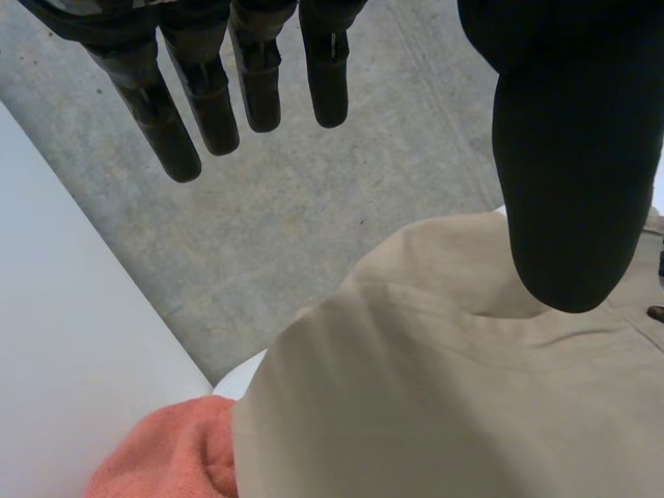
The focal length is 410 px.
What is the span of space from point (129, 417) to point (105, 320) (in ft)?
0.447

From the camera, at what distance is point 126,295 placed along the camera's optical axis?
598 millimetres

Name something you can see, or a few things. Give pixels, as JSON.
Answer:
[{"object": "tan garment", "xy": [467, 393]}, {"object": "orange cloth", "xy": [167, 458]}]

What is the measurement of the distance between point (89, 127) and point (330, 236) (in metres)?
0.395

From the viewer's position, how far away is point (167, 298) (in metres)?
0.658

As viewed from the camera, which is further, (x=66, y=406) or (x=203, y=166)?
(x=203, y=166)

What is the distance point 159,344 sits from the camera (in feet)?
1.970

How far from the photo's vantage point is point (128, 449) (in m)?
0.402

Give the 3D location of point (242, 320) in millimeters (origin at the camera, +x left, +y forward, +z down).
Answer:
(151, 679, 113)

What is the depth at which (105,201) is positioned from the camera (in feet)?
2.029

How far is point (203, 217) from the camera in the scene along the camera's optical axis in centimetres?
64.0

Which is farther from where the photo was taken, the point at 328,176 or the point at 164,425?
the point at 328,176

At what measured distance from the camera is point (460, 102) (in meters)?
0.651

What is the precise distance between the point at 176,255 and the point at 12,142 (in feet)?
0.870

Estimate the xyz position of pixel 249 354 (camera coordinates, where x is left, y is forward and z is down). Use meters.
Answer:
(0.142, 0.691, 0.173)

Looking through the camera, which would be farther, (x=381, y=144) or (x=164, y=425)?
(x=381, y=144)

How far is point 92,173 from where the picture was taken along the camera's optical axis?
1.997 feet

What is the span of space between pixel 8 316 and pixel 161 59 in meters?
0.398
